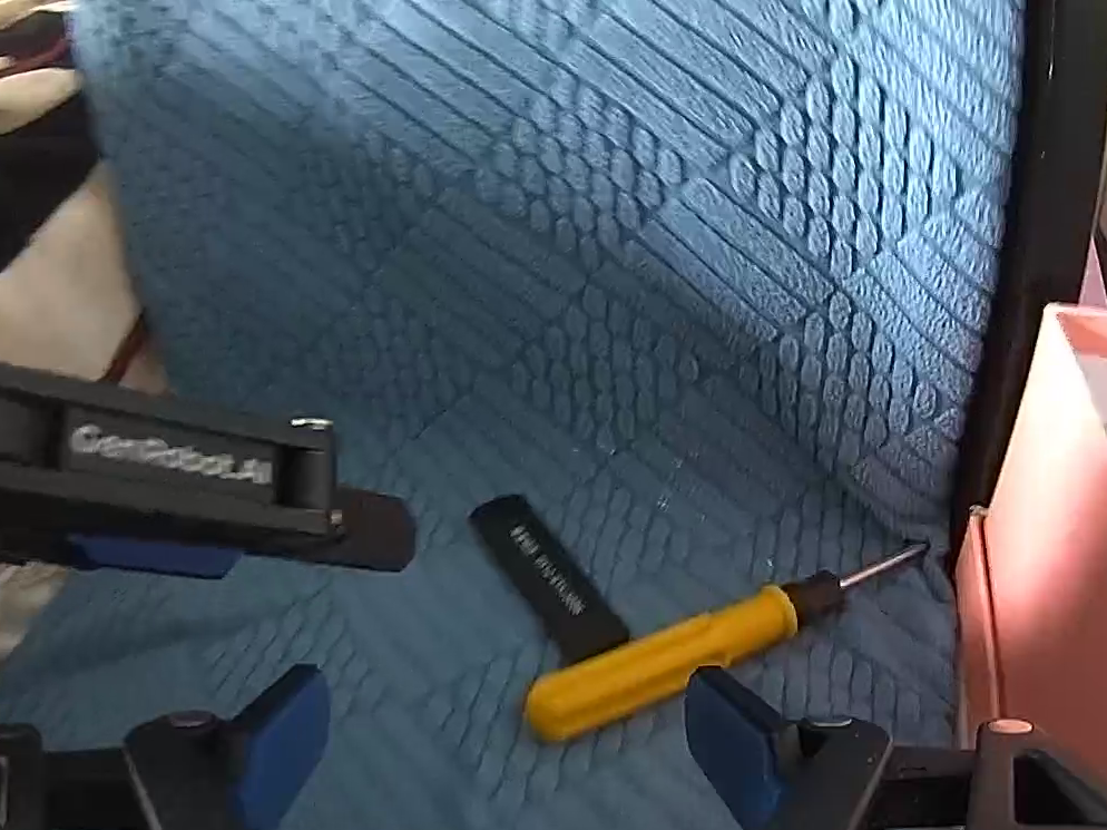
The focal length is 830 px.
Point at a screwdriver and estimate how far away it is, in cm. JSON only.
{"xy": [660, 660], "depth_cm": 25.7}
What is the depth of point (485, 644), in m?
0.29
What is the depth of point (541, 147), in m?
0.27
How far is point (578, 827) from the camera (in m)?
0.23
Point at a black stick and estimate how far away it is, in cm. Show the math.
Location: (549, 582)
Opposite edges: (519, 597), (576, 559)
Size in the image = √((576 - 519)² + (597 - 559)²) = 69 px
True size ≈ 2.5 cm
Depth = focal length × true size / size in the image = 830 × 2.5 / 69 = 30.1 cm
